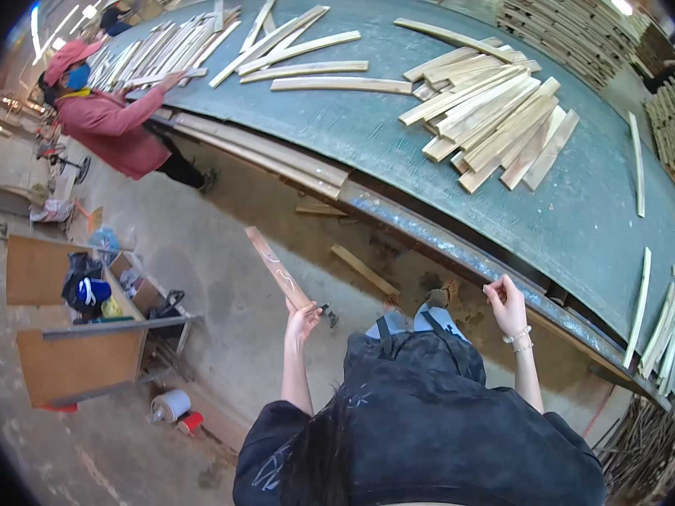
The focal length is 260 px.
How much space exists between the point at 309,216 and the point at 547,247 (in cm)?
115.0

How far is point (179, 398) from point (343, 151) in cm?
165.4

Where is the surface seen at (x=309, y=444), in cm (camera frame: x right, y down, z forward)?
(-2.6, 16.1, 17.4)

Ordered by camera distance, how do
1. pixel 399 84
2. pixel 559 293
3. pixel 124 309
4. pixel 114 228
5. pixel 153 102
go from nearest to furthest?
1. pixel 559 293
2. pixel 399 84
3. pixel 153 102
4. pixel 124 309
5. pixel 114 228

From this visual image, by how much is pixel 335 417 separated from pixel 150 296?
170.8cm

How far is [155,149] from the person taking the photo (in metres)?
0.86

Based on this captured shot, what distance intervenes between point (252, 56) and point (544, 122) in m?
0.97

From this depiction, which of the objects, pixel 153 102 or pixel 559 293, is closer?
pixel 559 293

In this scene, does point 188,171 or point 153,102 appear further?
point 188,171

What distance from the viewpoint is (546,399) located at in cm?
97.2

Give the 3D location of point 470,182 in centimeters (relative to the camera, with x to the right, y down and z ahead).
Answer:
(29.7, -15.9, 51.2)

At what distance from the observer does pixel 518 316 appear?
0.33 metres

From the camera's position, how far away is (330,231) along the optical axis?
135.9 cm

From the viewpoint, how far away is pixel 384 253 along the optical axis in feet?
4.28

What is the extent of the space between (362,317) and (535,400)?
1043 millimetres

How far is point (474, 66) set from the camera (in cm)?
51.1

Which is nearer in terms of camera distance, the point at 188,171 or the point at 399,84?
the point at 399,84

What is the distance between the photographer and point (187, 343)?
4.727 ft

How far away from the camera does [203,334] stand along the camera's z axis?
56.84 inches

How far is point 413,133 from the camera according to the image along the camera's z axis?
579 millimetres

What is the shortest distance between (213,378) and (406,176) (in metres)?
1.59

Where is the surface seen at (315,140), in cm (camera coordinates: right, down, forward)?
(-5.4, -27.4, 58.8)

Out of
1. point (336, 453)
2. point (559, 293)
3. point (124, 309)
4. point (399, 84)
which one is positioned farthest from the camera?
point (124, 309)
